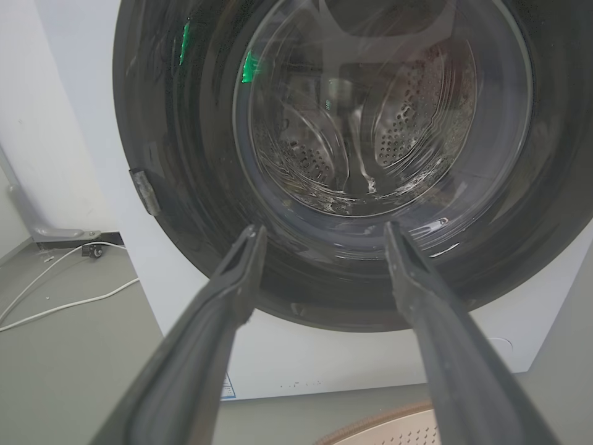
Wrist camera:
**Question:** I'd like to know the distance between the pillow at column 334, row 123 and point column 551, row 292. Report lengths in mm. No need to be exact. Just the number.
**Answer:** Not in view.

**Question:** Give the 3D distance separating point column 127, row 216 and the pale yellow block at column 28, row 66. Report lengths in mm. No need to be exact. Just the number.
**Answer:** Not in the image.

**Question:** Locate the washing machine door with one point.
**Answer:** column 580, row 154

